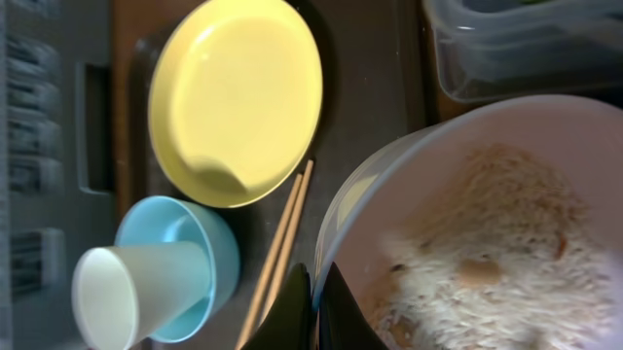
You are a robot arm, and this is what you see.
| spatial distance the cream cup at (136, 291) to the white bowl at (545, 136) | 26.5 cm |
| point (22, 193) observed depth | 29.5 cm |
| range to point (227, 272) | 26.2 cm |
| the white bowl at (545, 136) range from camera | 10.5 cm |
| estimated 3D distance, point (335, 69) to point (177, 149) | 17.4 cm |
| the cream cup at (136, 291) distance to camera | 23.4 cm |
